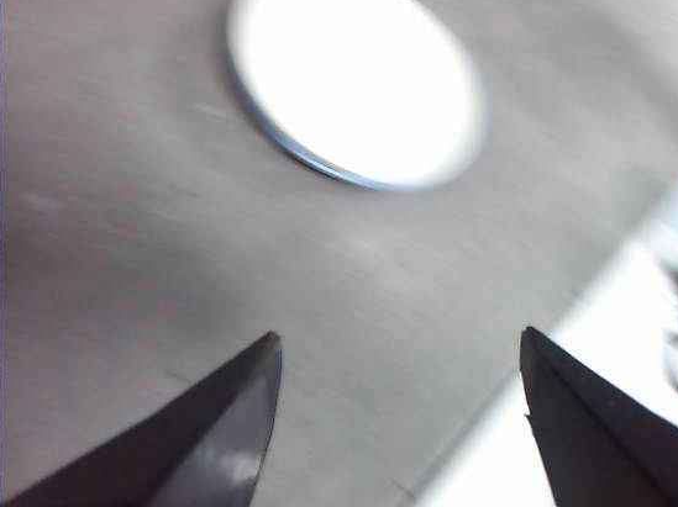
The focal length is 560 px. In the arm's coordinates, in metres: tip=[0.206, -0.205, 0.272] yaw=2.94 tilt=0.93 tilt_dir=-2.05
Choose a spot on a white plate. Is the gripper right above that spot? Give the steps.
White plate: at (355, 75)
Going straight down, the gripper lands at: (256, 467)
Offset right in the picture ≈ 0.043 m
Offset up in the picture ≈ 0.305 m
Picture right, in the arm's axes = (cos(yaw), sin(yaw)) = (cos(2.94), sin(2.94)) = (-0.980, 0.200)
Picture up, in the arm's axes = (-sin(yaw), cos(yaw)) = (-0.200, -0.980)
Move = offset right * picture right + offset up * picture up = 0.043 * (-0.980, 0.200) + 0.305 * (-0.200, -0.980) = (-0.103, -0.290) m
Target = tip + move = (0.206, -0.205) + (-0.103, -0.290) = (0.103, -0.495) m
Distance to move = sqrt((-0.103)^2 + (-0.290)^2) = 0.308 m
Lined up (within 0.02 m)? 0.308 >= 0.02, so no
